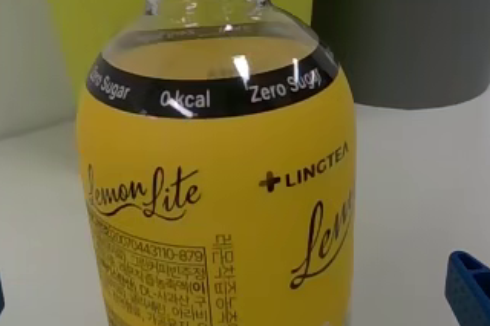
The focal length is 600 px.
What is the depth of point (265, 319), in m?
0.124
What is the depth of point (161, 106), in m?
0.110
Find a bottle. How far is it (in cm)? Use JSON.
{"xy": [218, 268], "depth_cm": 11.7}
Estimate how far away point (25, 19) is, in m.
0.463
